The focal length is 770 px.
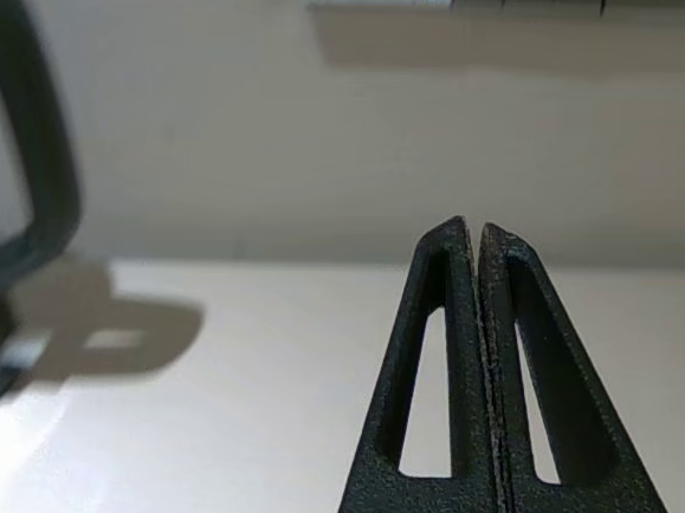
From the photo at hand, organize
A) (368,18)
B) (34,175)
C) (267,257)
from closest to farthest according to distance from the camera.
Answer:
(34,175) < (368,18) < (267,257)

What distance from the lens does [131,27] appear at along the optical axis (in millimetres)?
466

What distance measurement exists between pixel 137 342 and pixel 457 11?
0.870 ft

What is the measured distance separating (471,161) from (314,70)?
4.54 inches

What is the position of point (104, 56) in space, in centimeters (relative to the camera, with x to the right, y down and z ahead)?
(-14.2, -12.1, 47.8)

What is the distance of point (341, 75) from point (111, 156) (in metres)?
0.16

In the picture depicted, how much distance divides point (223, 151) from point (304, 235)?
0.08 m

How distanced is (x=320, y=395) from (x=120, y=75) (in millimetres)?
233

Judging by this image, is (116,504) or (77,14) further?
(77,14)

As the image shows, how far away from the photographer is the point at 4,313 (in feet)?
1.43

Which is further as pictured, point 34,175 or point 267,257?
point 267,257

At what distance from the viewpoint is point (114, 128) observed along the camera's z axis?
1.651ft

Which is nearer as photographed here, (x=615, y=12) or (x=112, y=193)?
(x=615, y=12)

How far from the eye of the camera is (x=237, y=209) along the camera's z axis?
0.53 metres

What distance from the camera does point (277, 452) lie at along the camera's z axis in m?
0.39

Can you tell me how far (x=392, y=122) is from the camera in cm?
48.4

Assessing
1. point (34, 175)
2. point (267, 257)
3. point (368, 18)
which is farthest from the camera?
point (267, 257)

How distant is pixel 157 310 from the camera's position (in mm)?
477

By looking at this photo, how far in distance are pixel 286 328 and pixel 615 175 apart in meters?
0.23

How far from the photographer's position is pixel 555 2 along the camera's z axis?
1.381ft

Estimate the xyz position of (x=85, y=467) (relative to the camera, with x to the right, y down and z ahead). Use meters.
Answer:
(-0.123, 0.102, 0.379)

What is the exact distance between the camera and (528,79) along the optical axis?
462mm

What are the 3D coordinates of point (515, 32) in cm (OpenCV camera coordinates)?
(10.2, -13.2, 44.7)
